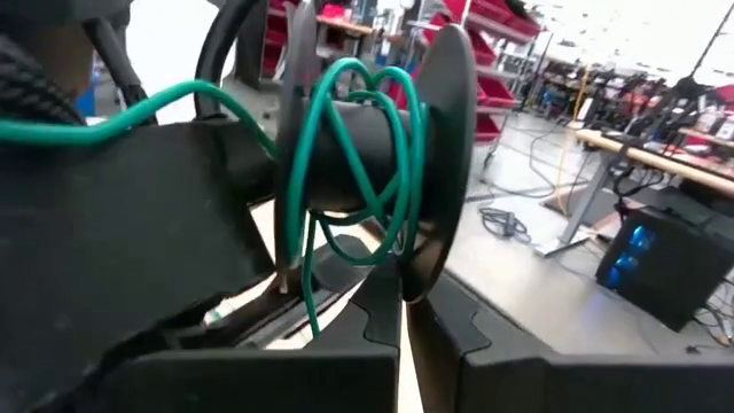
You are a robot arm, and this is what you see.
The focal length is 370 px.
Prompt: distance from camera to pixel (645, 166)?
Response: Approx. 1.93 m.

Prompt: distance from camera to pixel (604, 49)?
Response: Approx. 4.78 m.

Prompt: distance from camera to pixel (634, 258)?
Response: Approx. 2.02 m.

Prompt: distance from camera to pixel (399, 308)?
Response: Approx. 0.07 m.

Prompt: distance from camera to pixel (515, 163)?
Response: Approx. 4.13 m.

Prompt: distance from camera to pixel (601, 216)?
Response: Approx. 2.83 m.

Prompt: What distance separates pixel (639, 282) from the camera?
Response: Approx. 2.00 m.

